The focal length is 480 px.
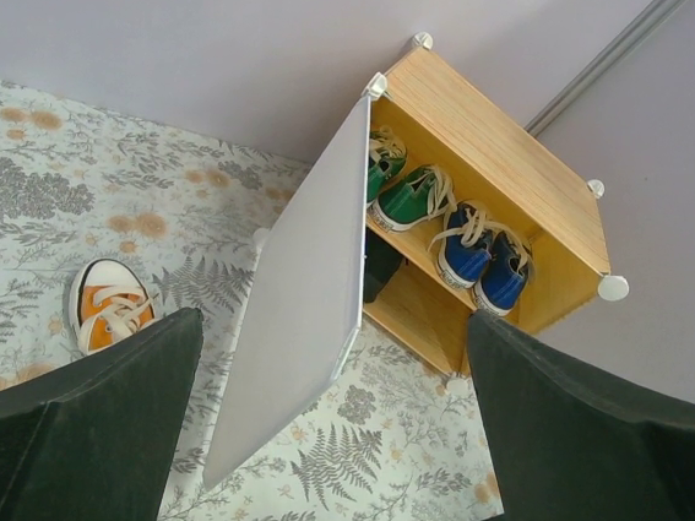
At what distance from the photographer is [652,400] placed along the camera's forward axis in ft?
0.264

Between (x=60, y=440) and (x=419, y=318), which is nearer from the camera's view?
(x=60, y=440)

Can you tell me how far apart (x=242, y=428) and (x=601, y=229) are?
604 millimetres

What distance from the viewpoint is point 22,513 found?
0.066 m

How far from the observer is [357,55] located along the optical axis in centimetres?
81.2

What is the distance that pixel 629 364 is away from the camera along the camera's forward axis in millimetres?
865

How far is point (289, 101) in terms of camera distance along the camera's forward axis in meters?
0.850

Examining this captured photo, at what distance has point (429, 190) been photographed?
0.767 m

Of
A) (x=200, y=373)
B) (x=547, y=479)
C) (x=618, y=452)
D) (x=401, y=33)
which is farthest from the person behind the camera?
(x=401, y=33)

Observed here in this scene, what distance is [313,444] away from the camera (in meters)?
0.606

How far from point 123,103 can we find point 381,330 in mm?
563

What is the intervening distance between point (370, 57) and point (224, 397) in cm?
61.0

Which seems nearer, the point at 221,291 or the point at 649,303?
the point at 221,291

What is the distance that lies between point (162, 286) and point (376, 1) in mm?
540

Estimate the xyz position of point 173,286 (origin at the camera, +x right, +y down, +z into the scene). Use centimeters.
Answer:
(-23.2, 3.4, 63.3)

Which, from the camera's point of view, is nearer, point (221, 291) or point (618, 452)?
point (618, 452)

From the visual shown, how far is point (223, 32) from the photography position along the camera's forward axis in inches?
28.08

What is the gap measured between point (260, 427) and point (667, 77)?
37.44 inches

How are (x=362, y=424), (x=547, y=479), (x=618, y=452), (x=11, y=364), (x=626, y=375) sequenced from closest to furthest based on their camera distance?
(x=618, y=452), (x=547, y=479), (x=11, y=364), (x=362, y=424), (x=626, y=375)

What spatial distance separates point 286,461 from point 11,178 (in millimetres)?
495

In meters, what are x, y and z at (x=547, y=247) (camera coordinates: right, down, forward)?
(0.321, -0.022, 0.765)

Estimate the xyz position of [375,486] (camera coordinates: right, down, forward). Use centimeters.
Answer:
(3.7, 29.5, 62.0)

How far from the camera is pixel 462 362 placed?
2.736 ft
